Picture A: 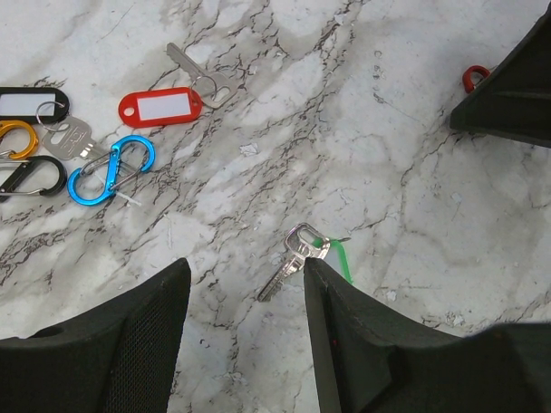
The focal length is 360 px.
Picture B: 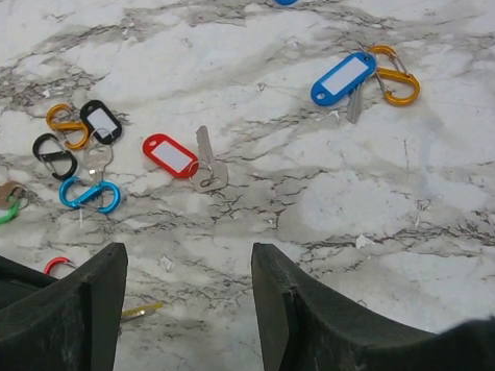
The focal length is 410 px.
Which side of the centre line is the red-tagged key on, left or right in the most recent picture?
Left.
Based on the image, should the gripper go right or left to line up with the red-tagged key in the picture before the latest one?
Left.
